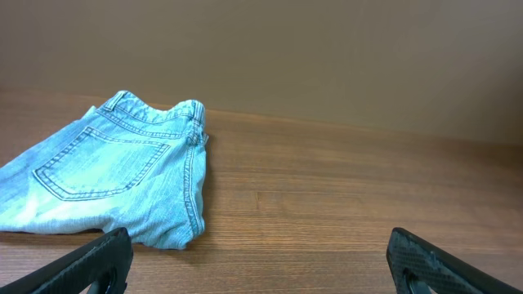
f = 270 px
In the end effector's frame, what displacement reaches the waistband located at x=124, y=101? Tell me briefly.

Go 22.4 cm left, 4.9 cm down and 34.7 cm forward.

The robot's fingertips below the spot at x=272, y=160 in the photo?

Yes.

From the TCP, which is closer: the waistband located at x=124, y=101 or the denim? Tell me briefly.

The denim is closer.

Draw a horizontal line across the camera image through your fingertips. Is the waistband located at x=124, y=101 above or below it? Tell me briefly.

In the camera image, the waistband located at x=124, y=101 is above the fingertips.

